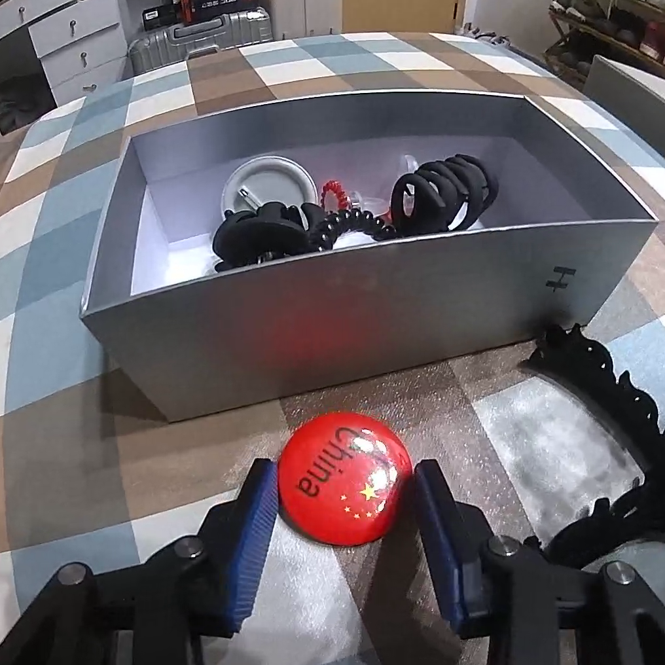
closer to camera: the grey box or the checked counter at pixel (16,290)? the grey box
Tell me how wide the red badge is. A rough figure will do. Just about 4 centimetres.
